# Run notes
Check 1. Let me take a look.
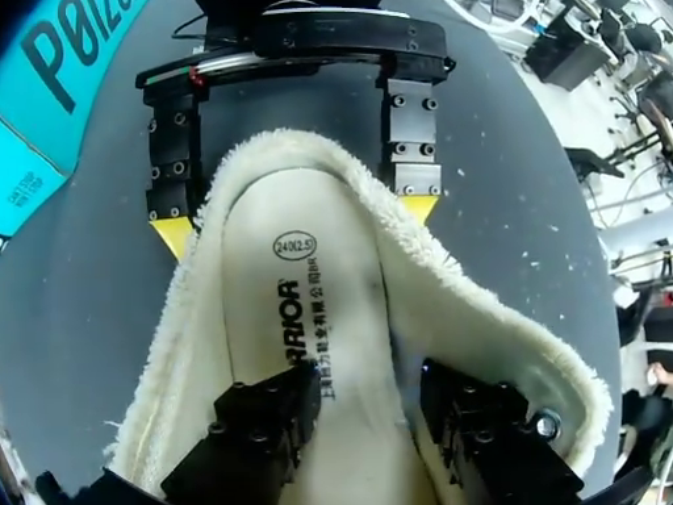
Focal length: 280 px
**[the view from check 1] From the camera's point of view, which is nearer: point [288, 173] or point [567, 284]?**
point [288, 173]

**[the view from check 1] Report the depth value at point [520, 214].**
15.9 cm

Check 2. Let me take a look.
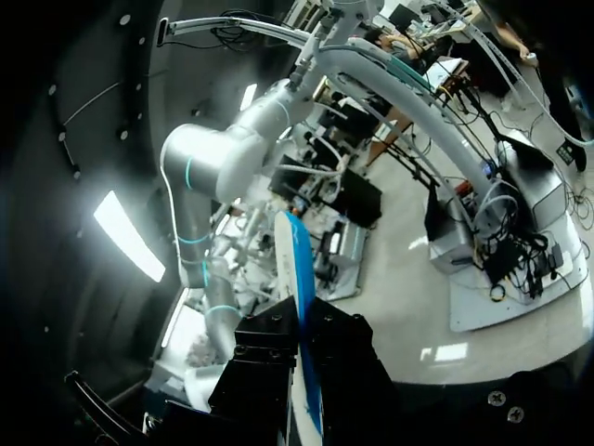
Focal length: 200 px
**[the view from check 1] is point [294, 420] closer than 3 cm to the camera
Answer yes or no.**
no

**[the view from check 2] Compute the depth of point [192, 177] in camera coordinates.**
29.0 cm

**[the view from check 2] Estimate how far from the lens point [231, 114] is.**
361.0 cm

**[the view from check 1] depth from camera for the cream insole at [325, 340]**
10.8 cm

